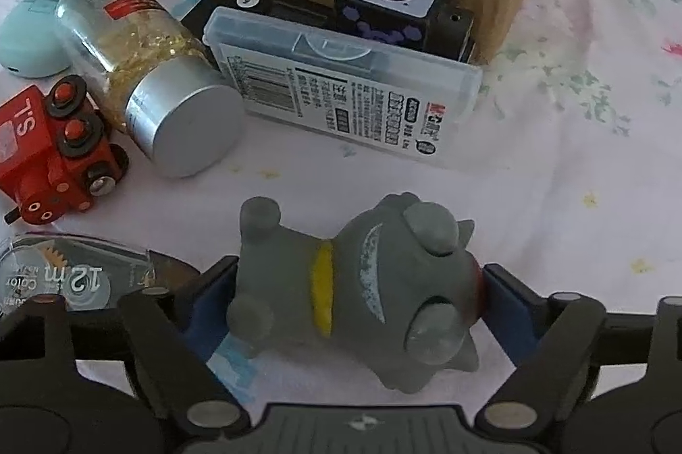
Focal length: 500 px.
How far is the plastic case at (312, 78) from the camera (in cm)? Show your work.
Real span ~ 8.4 cm
Endpoints: (213, 53), (465, 117)
Span in the image = sqrt((465 - 213)**2 + (117 - 53)**2) = 260 px
Distance = focal length * real span / span in the image = 500 * 8.4 / 260 = 16.2 cm
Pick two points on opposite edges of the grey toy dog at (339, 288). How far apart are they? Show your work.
Real span ~ 6.0 cm
Endpoints: (236, 282), (481, 297)
Span in the image = sqrt((481 - 236)**2 + (297 - 282)**2) = 245 px
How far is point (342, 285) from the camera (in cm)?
11.4
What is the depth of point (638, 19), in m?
0.24
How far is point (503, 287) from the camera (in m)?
0.11
